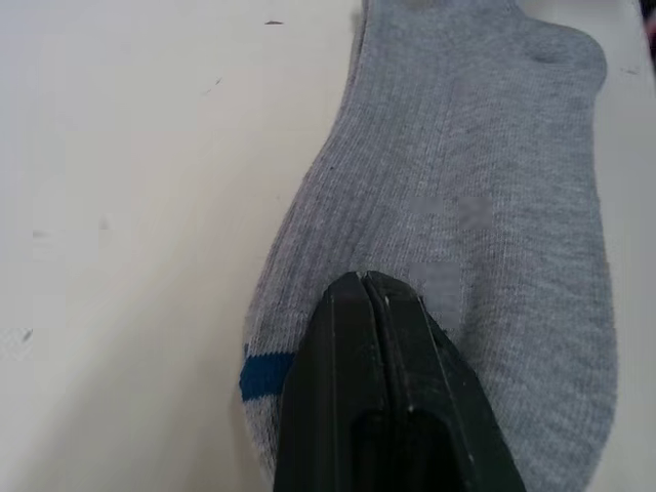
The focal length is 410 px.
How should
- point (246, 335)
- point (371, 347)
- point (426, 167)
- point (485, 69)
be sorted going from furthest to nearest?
point (485, 69) > point (426, 167) > point (246, 335) > point (371, 347)

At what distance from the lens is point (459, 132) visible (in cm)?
12.5

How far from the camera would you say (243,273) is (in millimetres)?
98

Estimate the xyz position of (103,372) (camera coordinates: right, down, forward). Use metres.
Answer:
(-0.049, 0.028, 0.088)

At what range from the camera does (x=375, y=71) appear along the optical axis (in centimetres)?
13.7

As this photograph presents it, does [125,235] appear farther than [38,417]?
Yes

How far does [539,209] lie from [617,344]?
0.037m

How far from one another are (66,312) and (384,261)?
77mm

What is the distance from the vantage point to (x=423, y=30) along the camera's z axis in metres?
0.151

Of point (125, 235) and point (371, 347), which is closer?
point (371, 347)

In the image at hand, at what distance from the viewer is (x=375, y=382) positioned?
0.059 metres

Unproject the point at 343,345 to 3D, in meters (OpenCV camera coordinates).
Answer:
(0.003, 0.016, 0.065)

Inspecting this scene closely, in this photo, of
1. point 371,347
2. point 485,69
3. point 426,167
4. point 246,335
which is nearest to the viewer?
point 371,347

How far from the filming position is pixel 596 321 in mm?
89

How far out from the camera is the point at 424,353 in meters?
0.065

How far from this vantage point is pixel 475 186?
0.363ft

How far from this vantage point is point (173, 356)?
89mm

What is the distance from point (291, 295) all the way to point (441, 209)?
0.047 meters

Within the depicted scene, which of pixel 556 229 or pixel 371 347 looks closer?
pixel 371 347

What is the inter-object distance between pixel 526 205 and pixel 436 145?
1.27 inches

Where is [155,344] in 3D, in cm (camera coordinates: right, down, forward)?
(-3.8, 2.2, 9.1)

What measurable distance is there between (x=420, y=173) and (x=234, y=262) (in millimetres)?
57

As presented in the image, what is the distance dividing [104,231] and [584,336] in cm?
11.9
